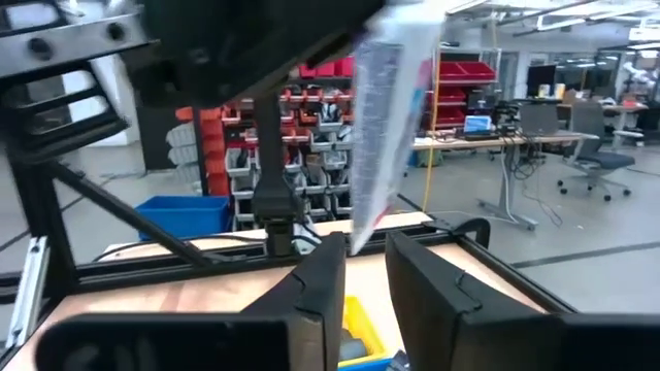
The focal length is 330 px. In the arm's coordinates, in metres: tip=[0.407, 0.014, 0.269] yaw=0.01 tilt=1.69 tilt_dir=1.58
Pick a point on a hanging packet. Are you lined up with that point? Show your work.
Hanging packet: pixel (390, 113)
Going straight down, the gripper lands at: (363, 243)
Gap right in the picture: about 0.009 m
Gap up in the picture: about 0.000 m
Picture right, in the arm's axes = (cos(yaw), sin(yaw)) = (cos(0.01), sin(0.01)) = (1.000, 0.010)
Picture up, in the arm's axes = (-sin(yaw), cos(yaw)) = (-0.010, 1.000)
Move = gap right * picture right + gap up * picture up = 0.009 * (1.000, 0.010) + 0.000 * (-0.010, 1.000) = (0.009, 0.000) m
Target = tip + move = (0.407, 0.014) + (0.009, 0.000) = (0.416, 0.014) m
Length of the move = sqrt(0.009^2 + 0.000^2) = 0.009 m
Lined up (within 0.02 m)? 0.009 < 0.02, so yes
